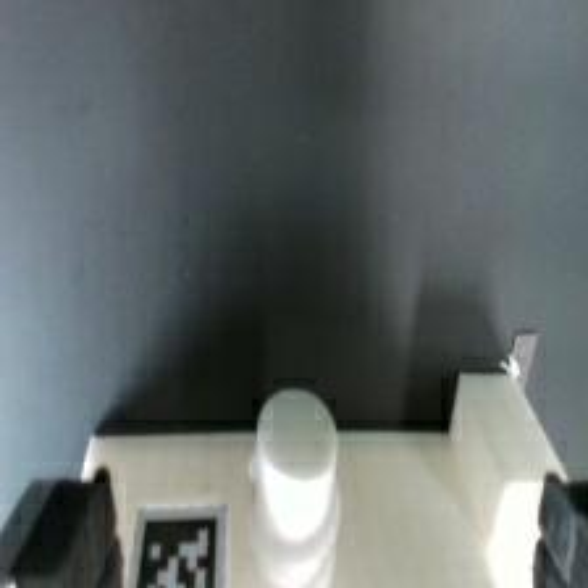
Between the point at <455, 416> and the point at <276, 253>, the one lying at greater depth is the point at <455, 416>.
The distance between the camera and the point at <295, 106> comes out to 11.0 centimetres.
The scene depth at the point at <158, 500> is 12.0 centimetres.
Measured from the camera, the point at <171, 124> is 10.8 centimetres away.
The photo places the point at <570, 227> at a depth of 13.2 centimetres.
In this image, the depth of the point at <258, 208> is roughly 11.7 centimetres.
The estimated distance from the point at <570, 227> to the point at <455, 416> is 5.0 centimetres.
